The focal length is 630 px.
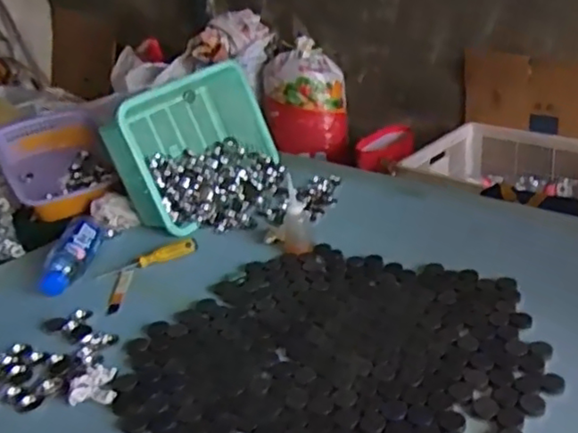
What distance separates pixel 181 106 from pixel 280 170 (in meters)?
0.276

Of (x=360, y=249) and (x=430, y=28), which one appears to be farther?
(x=430, y=28)

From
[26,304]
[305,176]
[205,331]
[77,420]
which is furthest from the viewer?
[305,176]

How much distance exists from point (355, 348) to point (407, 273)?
0.764 feet

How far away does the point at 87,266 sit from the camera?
4.041 feet

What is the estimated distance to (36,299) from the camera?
1165 mm

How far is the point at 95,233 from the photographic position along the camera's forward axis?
1.315 metres

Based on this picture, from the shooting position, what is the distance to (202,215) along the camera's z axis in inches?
54.09

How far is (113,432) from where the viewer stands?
85.9cm

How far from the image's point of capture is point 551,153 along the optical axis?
2316 mm

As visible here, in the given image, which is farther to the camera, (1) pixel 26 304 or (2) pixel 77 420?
(1) pixel 26 304

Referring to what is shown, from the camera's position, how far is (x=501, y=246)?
45.03 inches

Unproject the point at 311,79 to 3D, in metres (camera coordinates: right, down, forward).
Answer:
(0.104, -0.597, 2.758)

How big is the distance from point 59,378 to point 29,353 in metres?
0.112

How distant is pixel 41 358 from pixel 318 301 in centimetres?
43.8

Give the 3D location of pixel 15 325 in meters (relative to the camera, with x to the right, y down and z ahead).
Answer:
(-0.449, 0.181, 1.122)

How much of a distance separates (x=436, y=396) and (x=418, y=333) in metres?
0.129

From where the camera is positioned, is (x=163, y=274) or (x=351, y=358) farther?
(x=163, y=274)

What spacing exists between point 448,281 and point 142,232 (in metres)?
0.659

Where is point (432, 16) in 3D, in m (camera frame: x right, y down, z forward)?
(0.572, -0.799, 2.462)

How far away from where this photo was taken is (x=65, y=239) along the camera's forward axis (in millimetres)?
1264

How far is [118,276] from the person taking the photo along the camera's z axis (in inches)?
47.75

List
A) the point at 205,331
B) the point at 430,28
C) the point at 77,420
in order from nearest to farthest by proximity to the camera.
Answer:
the point at 77,420 < the point at 205,331 < the point at 430,28
